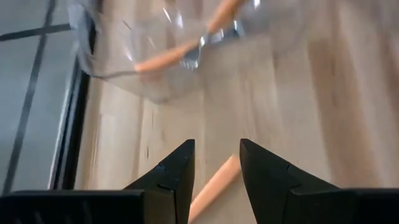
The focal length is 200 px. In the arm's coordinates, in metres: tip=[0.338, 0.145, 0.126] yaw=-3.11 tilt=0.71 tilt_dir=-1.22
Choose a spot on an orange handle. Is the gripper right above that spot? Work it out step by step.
Orange handle: at (214, 182)
Going straight down, the gripper lands at: (240, 164)
Offset right in the picture: about -0.031 m
Offset up in the picture: about -0.020 m
Picture right, in the arm's axes = (cos(yaw), sin(yaw)) = (cos(-3.11), sin(-3.11)) = (-1.000, -0.032)
Picture up, in the arm's axes = (-sin(yaw), cos(yaw)) = (0.032, -1.000)
Move = offset right * picture right + offset up * picture up = -0.031 * (-1.000, -0.032) + (-0.020) * (0.032, -1.000) = (0.030, 0.021) m
Target = tip + move = (0.338, 0.145) + (0.030, 0.021) = (0.368, 0.166) m
Distance to move = sqrt(0.030^2 + 0.021^2) = 0.037 m
Lined up (within 0.02 m)? 0.037 >= 0.02, so no
